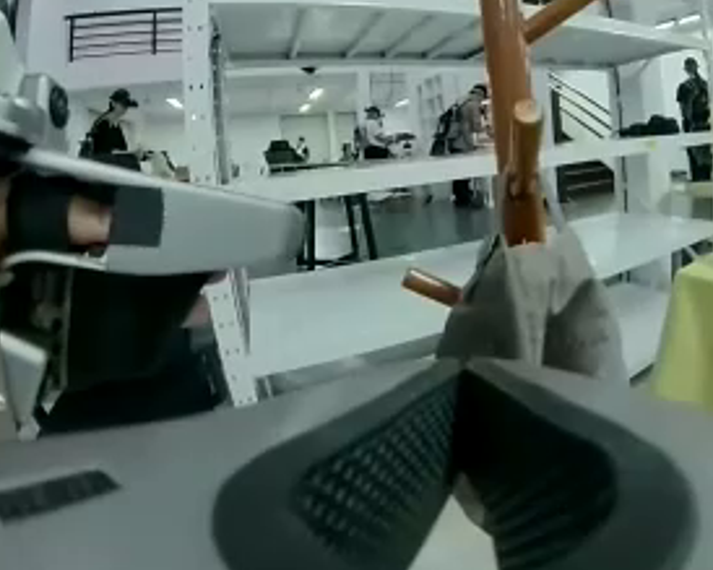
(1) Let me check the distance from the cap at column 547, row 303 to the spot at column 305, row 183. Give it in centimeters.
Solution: The segment joining the cap at column 547, row 303 and the spot at column 305, row 183 has a length of 64.0 cm.
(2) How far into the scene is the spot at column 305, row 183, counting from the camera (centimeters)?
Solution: Along the camera's viewing axis, the spot at column 305, row 183 is 77.9 cm out.
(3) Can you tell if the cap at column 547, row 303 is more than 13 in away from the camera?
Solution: nope
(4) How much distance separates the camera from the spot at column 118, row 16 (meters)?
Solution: From where the picture was taken, the spot at column 118, row 16 is about 4.058 m away.
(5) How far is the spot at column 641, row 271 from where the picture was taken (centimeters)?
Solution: In this image, the depth of the spot at column 641, row 271 is roughly 174.8 cm.
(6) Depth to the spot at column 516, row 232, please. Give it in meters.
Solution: The spot at column 516, row 232 lies at roughly 0.241 m from the camera.
